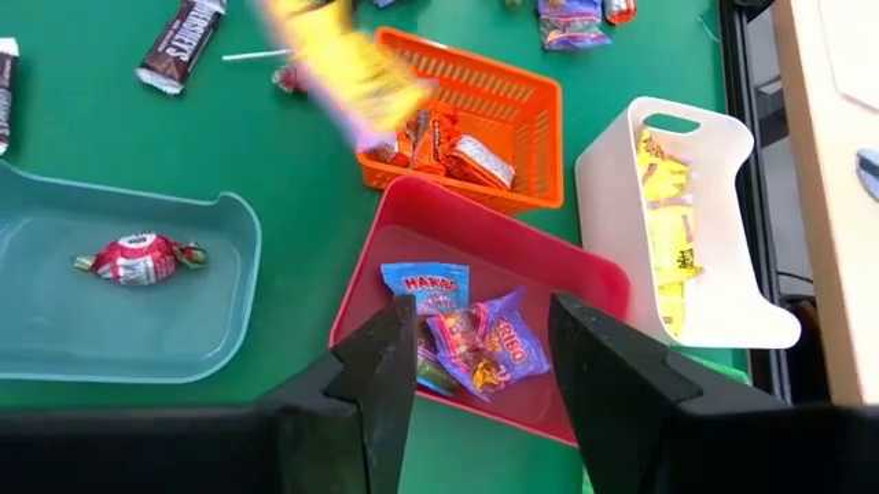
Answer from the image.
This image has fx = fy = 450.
How far in the gripper's pointing direction does the red bin at (451, 231) lie beyond the fingertips?
0.214 meters
